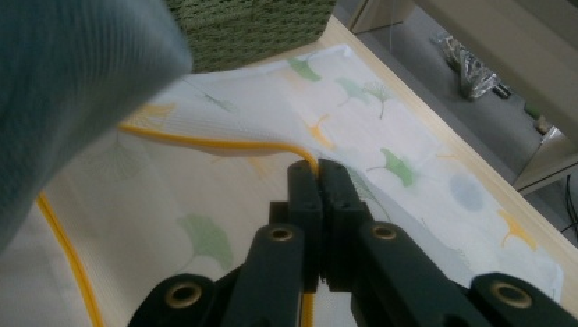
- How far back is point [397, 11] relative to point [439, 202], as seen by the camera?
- Roughly 1.55 m.
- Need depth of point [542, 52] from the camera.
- Roughly 1.23 m.
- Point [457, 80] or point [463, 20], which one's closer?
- Point [463, 20].
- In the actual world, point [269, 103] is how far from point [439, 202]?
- Roughly 0.23 m.
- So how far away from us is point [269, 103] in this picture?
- Roughly 0.34 m.
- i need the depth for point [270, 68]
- Roughly 0.38 m.
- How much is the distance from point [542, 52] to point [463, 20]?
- Roughly 0.34 m.
